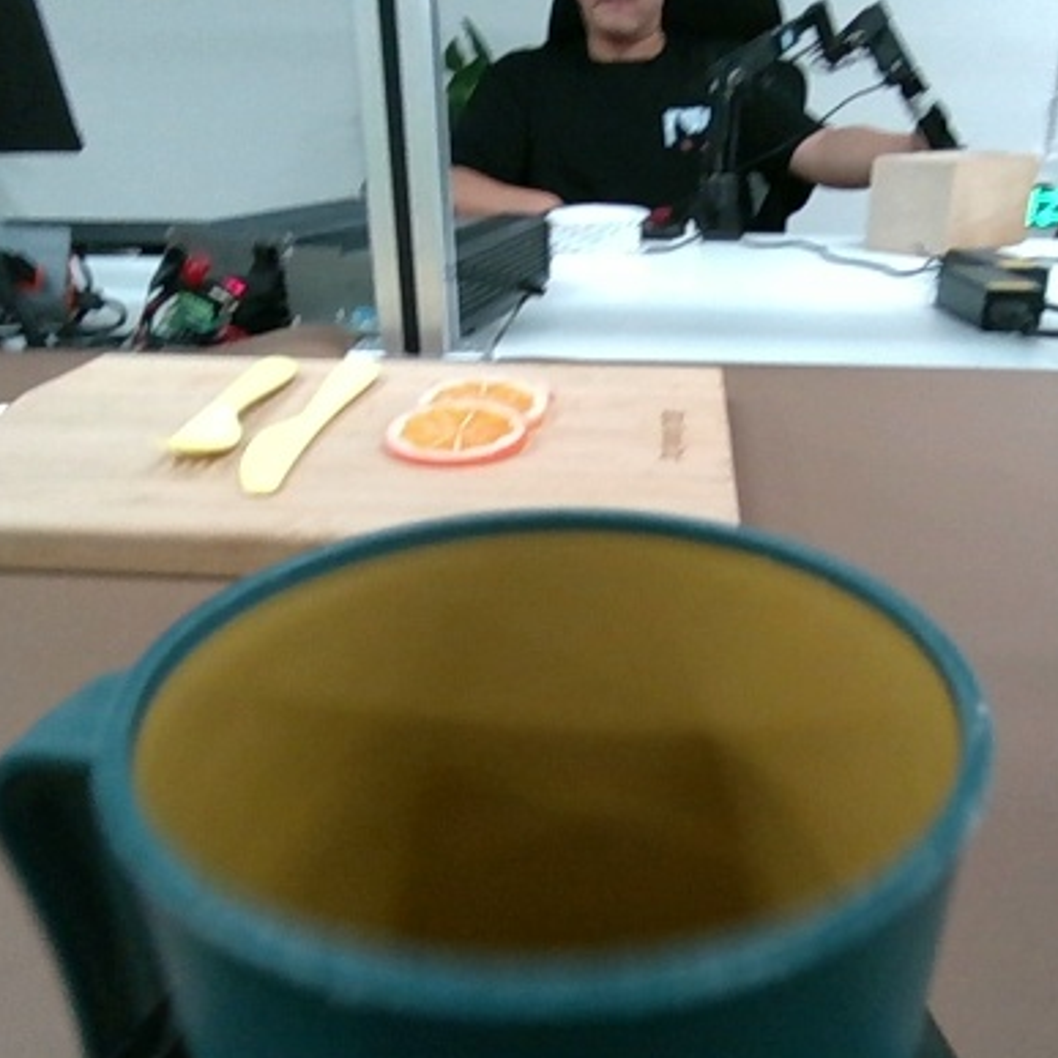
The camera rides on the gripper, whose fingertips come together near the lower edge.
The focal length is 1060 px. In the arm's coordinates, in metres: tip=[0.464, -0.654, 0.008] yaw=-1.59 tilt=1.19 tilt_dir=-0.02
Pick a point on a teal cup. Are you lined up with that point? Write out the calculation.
Teal cup: pixel (526, 843)
Going straight down, the gripper lands at: (549, 1043)
Gap right in the image: about -0.002 m
Gap up in the image: about 0.005 m
Image right, in the arm's axes = (cos(yaw), sin(yaw)) = (cos(-1.59), sin(-1.59)) = (-0.019, -1.000)
Image up, in the arm's axes = (-sin(yaw), cos(yaw)) = (1.000, -0.019)
Move = gap right * image right + gap up * image up = -0.002 * (-0.019, -1.000) + 0.005 * (1.000, -0.019) = (0.005, 0.002) m
Target = tip + move = (0.464, -0.654) + (0.005, 0.002) = (0.469, -0.652) m
Length of the move = sqrt(0.005^2 + 0.002^2) = 0.005 m
Lined up (within 0.02 m)? 0.005 < 0.02, so yes
